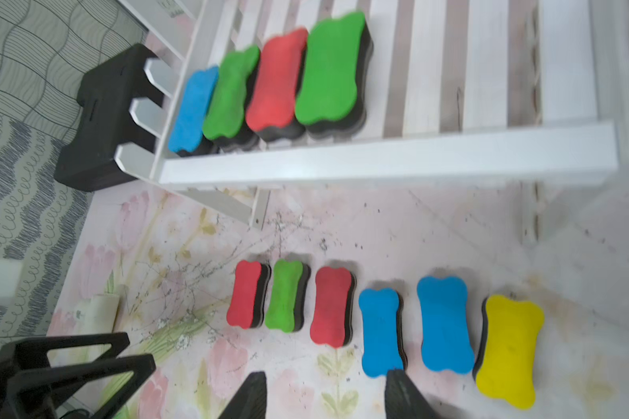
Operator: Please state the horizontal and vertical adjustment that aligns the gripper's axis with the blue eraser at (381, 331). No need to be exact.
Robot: Right: 2 inches, then down: 4 inches
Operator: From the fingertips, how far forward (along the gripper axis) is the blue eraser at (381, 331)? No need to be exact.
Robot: 4 inches
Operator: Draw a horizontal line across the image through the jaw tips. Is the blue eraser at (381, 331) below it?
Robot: No
